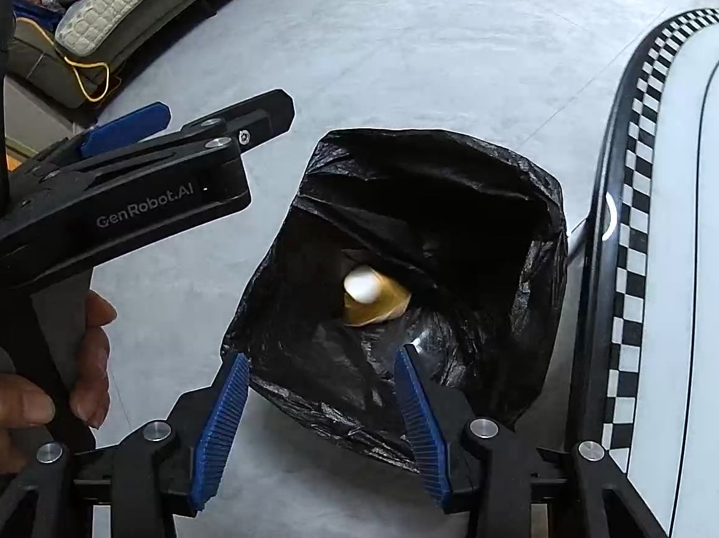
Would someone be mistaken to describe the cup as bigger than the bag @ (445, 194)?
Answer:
Yes
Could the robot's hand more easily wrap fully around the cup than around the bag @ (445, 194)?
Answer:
Yes
